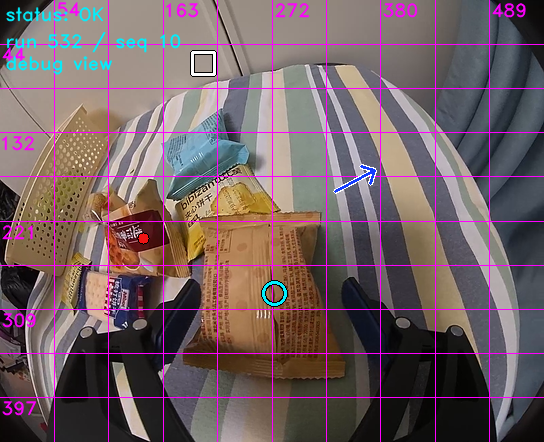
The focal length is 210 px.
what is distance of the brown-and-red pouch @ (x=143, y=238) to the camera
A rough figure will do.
Approximately 129 mm.
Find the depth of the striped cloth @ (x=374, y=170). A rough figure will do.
The depth is 152 mm.
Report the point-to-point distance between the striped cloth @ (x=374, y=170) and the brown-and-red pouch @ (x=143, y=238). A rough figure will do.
184 mm
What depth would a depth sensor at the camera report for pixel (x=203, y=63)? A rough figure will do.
About 236 mm from the camera.
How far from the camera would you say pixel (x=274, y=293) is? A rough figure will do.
It's about 88 mm away.
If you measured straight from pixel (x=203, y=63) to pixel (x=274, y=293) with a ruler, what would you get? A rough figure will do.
About 329 mm.
